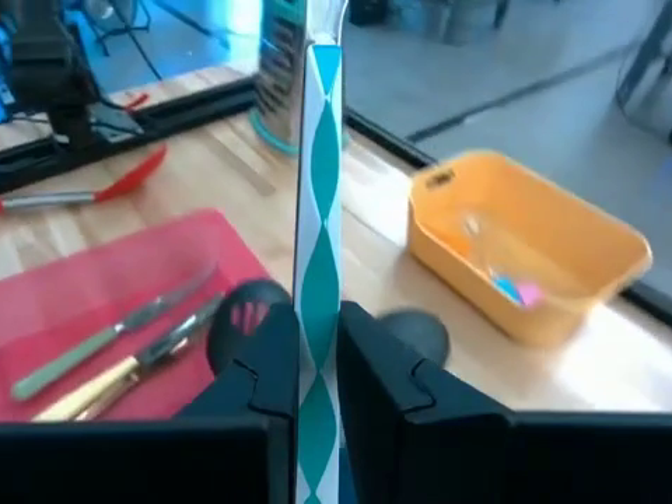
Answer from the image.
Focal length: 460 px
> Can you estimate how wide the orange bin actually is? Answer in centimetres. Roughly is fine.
20 centimetres
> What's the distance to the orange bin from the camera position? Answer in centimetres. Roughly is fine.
53 centimetres
